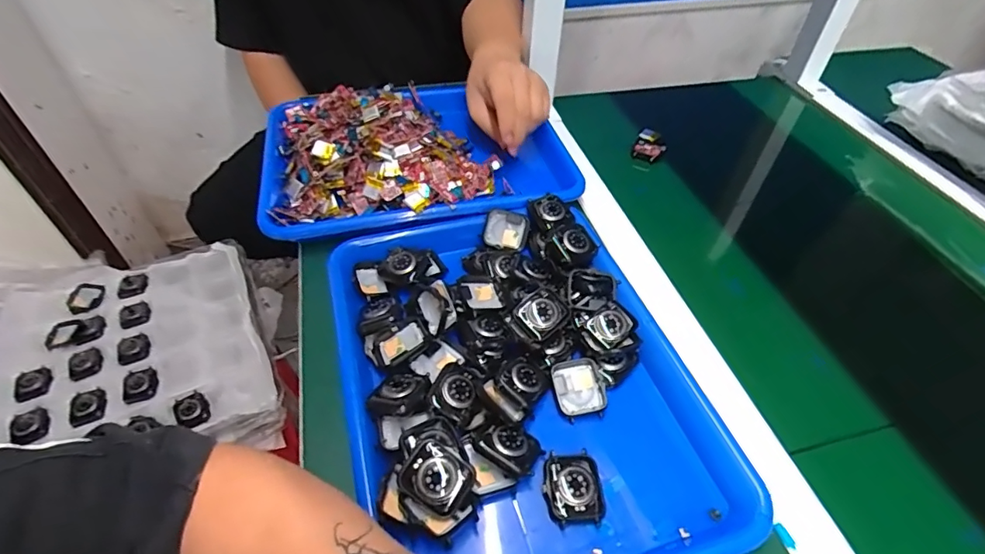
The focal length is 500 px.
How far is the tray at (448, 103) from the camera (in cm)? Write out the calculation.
Edge pixels: (257, 222), (583, 175)
True size ≈ 37.8 cm
Size in the image = √((583 - 257)² + (222 - 175)²) = 329 px
Distance = focal length × true size / size in the image = 500 × 37.8 / 329 = 57.4 cm
